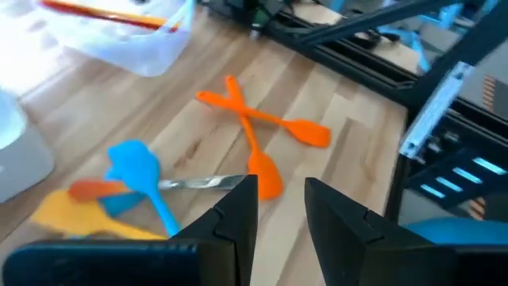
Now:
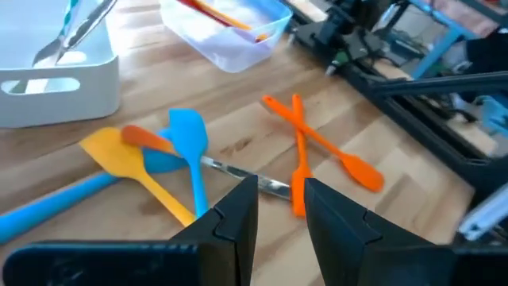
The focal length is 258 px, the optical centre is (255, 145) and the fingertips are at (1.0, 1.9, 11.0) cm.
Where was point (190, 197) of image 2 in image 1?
[160, 225]
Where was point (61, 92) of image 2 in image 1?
out of view
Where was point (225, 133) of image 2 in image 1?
[171, 145]
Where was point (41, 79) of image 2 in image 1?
out of view
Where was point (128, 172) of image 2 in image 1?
[95, 227]
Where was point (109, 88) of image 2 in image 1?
[37, 154]
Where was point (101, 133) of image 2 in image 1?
[50, 201]
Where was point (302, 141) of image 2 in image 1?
[248, 124]
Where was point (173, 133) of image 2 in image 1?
[121, 173]
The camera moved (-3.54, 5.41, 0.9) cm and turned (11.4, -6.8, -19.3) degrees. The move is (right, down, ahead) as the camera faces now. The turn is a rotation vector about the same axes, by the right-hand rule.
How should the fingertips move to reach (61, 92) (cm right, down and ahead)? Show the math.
Same point in image 1: out of view, so can't triangulate
Depth by eye: about 25.6 cm
Right of the camera: about -19.5 cm
Down from the camera: about -5.3 cm
Offset = (right, down, depth) - fingertips = (-19.5, -5.3, 25.6) - (1.0, 1.9, 11.0) = (-20.5, -7.2, 14.6) cm
Would the fingertips close on that exact spot? no
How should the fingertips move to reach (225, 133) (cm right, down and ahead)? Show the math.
Same point in image 1: (171, 145)
Lens distortion: small
Corrected for the turn = (171, 145) rotated by (-11.4, 6.8, 19.3) degrees = (199, 173)
Disparity in y = 173 - 133 = 40 px
Pixels from centre = 173 - 145 = 28 px
Depth = (focal length * move down - pixels from centre * move ahead) / disparity = (258 * 5.41 - 28 * 0.9) / 40 = (1395.78 - 25.2) / 40 = 1370.58 / 40 = 34.3 cm
Right of the camera = (x - centre x) * depth / focal length = (225 - 255) * 34.3 / 258 = -4.0 cm
Down from the camera = (y - centre y) * depth / focal length = (133 - 145) * 34.3 / 258 = -1.6 cm
Offset = (right, down, depth) - fingertips = (-4.0, -1.6, 34.3) - (1.0, 1.9, 11.0) = (-5.0, -3.5, 23.3) cm
Would the fingertips close on that exact spot? no
